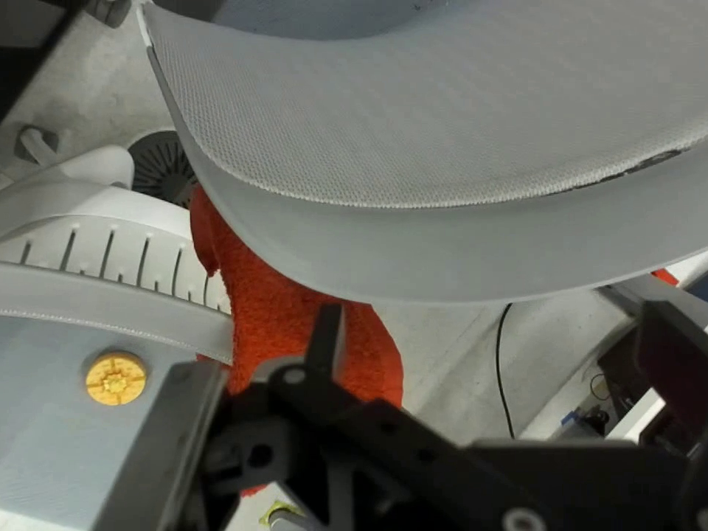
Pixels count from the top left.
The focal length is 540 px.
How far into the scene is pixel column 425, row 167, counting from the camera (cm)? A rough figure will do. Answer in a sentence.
Pixel column 425, row 167 lies at roughly 26 cm from the camera.
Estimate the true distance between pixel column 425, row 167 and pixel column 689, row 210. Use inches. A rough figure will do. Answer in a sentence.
Between pixel column 425, row 167 and pixel column 689, row 210, the distance is 5 in.
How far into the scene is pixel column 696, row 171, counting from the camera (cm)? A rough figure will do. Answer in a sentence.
From where the picture was taken, pixel column 696, row 171 is about 26 cm away.
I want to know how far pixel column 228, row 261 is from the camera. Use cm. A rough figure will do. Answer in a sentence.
The camera is separated from pixel column 228, row 261 by 29 cm.
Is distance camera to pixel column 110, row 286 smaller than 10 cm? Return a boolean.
false
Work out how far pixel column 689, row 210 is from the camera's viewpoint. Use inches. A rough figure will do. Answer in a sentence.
From the viewpoint of this photo, pixel column 689, row 210 is 10 in away.
